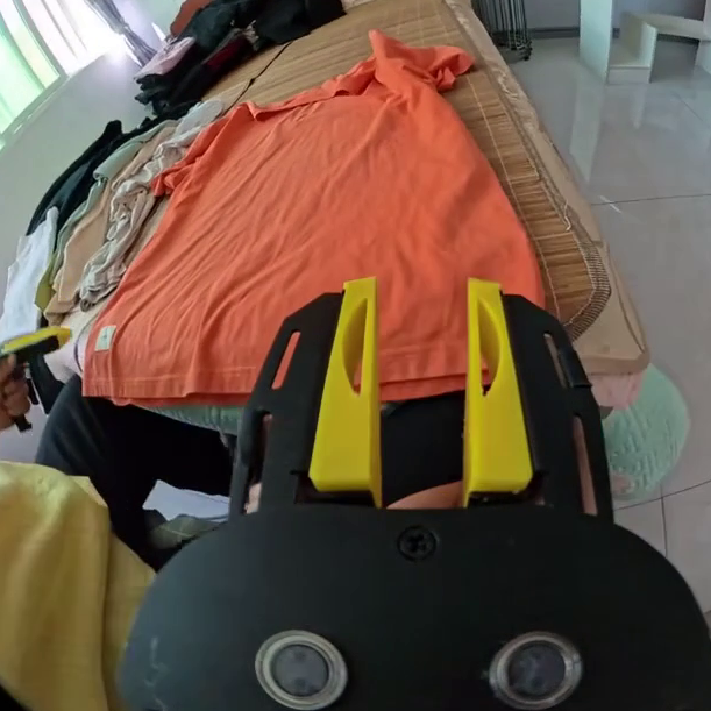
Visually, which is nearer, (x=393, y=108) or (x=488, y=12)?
(x=393, y=108)

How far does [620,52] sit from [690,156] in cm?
99.0

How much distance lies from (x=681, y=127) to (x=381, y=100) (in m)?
1.66

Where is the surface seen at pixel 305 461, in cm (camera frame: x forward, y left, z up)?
(7.2, 1.2, -2.3)

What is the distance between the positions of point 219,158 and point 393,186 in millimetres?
566

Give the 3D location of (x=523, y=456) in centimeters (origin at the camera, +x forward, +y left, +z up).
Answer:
(6.3, -3.5, -2.3)

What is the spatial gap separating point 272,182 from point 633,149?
4.979ft

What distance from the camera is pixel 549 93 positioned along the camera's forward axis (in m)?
1.19

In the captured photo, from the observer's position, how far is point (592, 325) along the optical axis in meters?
0.23

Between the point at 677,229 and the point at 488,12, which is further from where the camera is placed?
the point at 488,12

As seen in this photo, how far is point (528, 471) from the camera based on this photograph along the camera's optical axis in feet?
0.20

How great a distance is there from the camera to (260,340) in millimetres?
318

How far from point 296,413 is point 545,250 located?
0.28 m

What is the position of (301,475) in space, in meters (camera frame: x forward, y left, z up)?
(0.071, 0.012, -0.026)

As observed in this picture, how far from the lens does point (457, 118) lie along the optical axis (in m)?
0.37

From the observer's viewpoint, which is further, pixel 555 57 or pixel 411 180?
pixel 555 57

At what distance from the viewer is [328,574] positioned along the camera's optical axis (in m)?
0.05

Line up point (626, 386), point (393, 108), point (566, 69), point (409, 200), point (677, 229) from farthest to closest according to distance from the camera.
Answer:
point (566, 69) > point (677, 229) > point (393, 108) > point (409, 200) > point (626, 386)

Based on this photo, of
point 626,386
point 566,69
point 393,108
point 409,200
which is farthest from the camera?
point 566,69

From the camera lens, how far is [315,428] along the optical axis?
3.02 inches

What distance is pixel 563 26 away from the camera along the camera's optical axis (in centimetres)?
120.2

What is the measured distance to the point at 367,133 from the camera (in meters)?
0.47

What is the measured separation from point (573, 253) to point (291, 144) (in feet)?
1.90
